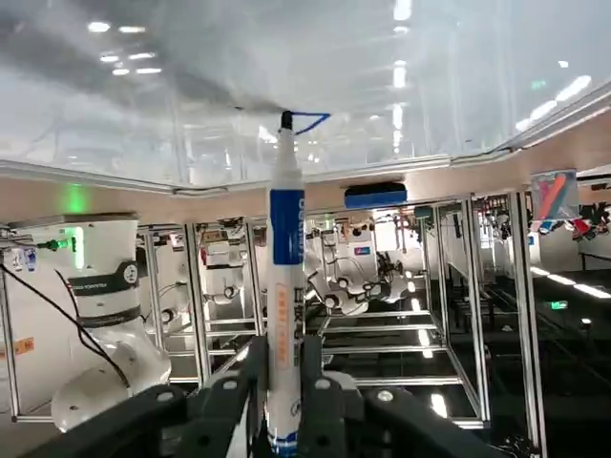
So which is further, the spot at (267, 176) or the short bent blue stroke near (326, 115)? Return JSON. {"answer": "spot at (267, 176)"}
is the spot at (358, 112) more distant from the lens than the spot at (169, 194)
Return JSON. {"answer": false}
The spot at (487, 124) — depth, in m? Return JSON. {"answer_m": 0.205}
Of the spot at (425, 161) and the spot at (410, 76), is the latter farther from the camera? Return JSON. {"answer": false}
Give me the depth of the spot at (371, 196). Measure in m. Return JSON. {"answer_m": 0.640}
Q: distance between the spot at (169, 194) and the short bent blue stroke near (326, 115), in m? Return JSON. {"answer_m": 0.223}
